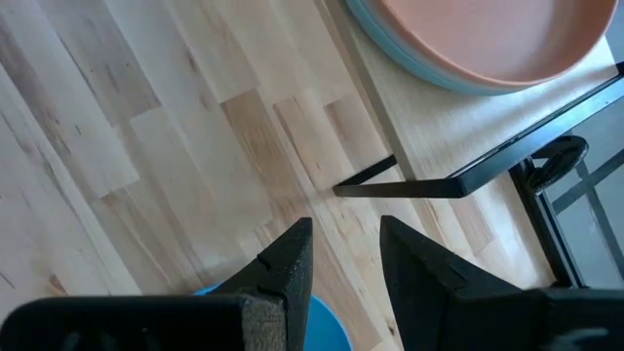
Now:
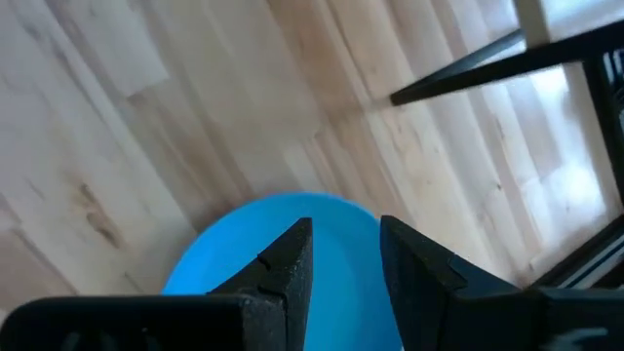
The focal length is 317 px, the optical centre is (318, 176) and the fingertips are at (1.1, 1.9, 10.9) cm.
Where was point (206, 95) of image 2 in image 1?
[171, 193]
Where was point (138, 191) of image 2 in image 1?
[104, 279]
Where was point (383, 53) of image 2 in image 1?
[326, 151]
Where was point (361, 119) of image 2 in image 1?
[307, 208]
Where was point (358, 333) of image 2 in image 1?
out of view
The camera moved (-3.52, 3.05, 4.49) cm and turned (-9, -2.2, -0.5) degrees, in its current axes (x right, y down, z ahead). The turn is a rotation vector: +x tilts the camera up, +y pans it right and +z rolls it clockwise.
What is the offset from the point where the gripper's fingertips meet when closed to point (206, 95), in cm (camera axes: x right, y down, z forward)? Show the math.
Match in image 1: (171, 193)
Lens distortion: small
Corrected for the turn = (171, 193) rotated by (9, 2.2, 0.5) degrees = (185, 142)
Shift in y = 142 - 95 = 47 px
Pixels from centre = 142 - 176 = -34 px
Depth = (focal length · move down - pixels from centre · move ahead) / shift = (317 · 3.05 - (-34) · 4.49) / 47 = (966.85 - (-152.66)) / 47 = 1119.51 / 47 = 23.8 cm
Right of the camera = (x - centre x) · depth / focal length = (206 - 318) · 23.8 / 317 = -8.4 cm
Down from the camera = (y - centre y) · depth / focal length = (95 - 176) · 23.8 / 317 = -6.1 cm
From the fingertips = (right, down, depth) - fingertips = (-8.4, -6.1, 23.8) - (1.1, 1.9, 10.9) = (-9.5, -8.0, 12.9) cm
Would closing now pinch that exact spot? no
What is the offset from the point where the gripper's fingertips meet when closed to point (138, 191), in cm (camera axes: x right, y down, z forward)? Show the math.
Match in image 1: (104, 279)
Lens distortion: small
Corrected for the turn = (104, 279) rotated by (9, 2.2, 0.5) degrees = (128, 223)
Shift in y = 223 - 191 = 32 px
Pixels from centre = 223 - 176 = 47 px
Depth = (focal length · move down - pixels from centre · move ahead) / shift = (317 · 3.05 - 47 · 4.49) / 32 = (966.85 - 211.03) / 32 = 755.82 / 32 = 23.6 cm
Right of the camera = (x - centre x) · depth / focal length = (138 - 318) · 23.6 / 317 = -13.4 cm
Down from the camera = (y - centre y) · depth / focal length = (191 - 176) · 23.6 / 317 = 1.1 cm
From the fingertips = (right, down, depth) - fingertips = (-13.4, 1.1, 23.6) - (1.1, 1.9, 10.9) = (-14.5, -0.8, 12.7) cm
Would closing now pinch that exact spot? no
